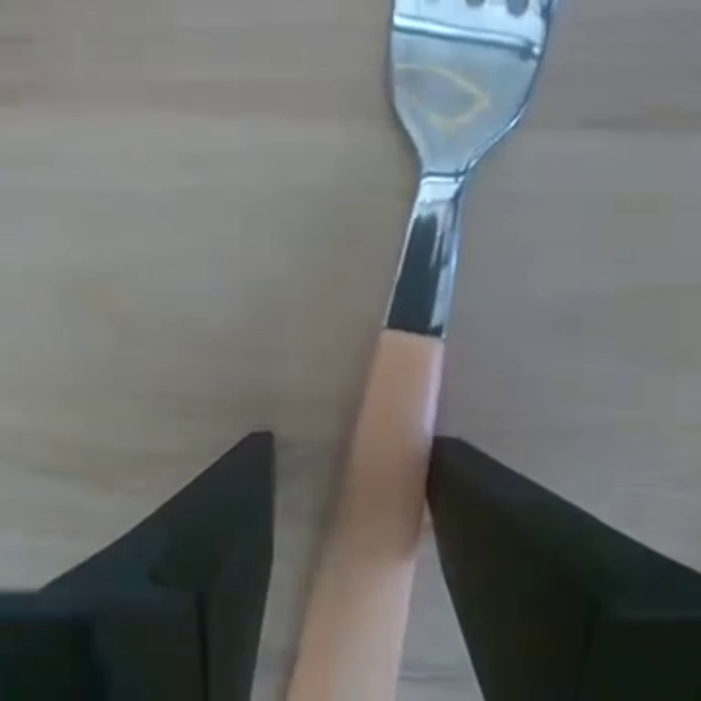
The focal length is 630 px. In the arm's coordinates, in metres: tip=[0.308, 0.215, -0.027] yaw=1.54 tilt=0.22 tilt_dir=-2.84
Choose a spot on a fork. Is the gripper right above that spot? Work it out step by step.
Fork: at (404, 370)
Going straight down, the gripper lands at: (361, 455)
Error right in the picture ≈ 0.006 m
Error up in the picture ≈ 0.016 m
Picture right, in the arm's axes = (cos(yaw), sin(yaw)) = (cos(1.54), sin(1.54)) = (0.031, 1.000)
Picture up, in the arm's axes = (-sin(yaw), cos(yaw)) = (-1.000, 0.031)
Move = error right × picture right + error up × picture up = 0.006 × (0.031, 1.000) + 0.016 × (-1.000, 0.031) = (-0.016, 0.006) m
Target = tip + move = (0.308, 0.215) + (-0.016, 0.006) = (0.292, 0.221) m
Distance to move = √((-0.016)² + 0.006²) = 0.017 m
Lined up (within 0.02 m)? 0.017 < 0.02, so yes
